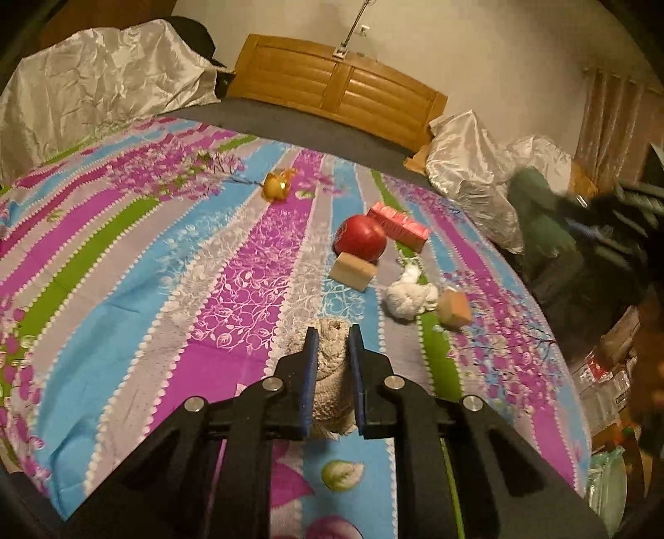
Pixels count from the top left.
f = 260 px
- I want to know how far the orange-brown block at (454, 307) is from the camera.
- 318 millimetres
- please estimate depth for the spot at (354, 365)
- 92 millimetres
- The yellow wrapper at (277, 186) — depth?
- 439 millimetres
- How far away from the viewer does the wooden headboard at (335, 86) sit?
- 1363 millimetres
- At what distance from the camera does the beige knitted cloth wad at (332, 372) appear?
- 112 millimetres
- State how much farther from the camera the pink carton at (397, 225) is than the striped bedspread at (125, 257).
- 265 millimetres
- closer one? the spot at (408, 203) / the tan block at (353, 271)
- The tan block at (353, 271)
- Nearer to camera: the spot at (386, 93), or the red apple at (360, 237)?
- The red apple at (360, 237)
